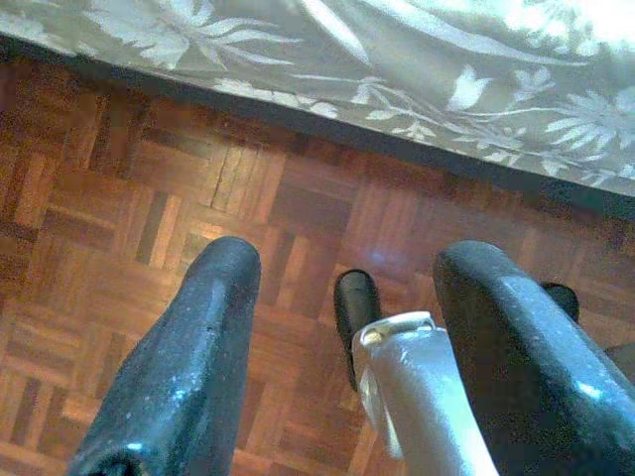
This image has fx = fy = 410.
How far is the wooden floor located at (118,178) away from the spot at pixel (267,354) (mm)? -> 390 mm
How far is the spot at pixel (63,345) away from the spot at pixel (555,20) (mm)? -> 805 mm
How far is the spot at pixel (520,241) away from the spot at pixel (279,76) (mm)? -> 486 mm
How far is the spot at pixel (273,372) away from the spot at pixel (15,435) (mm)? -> 473 mm
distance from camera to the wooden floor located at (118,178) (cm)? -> 68.6 cm
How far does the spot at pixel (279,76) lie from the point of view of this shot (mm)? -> 368 mm
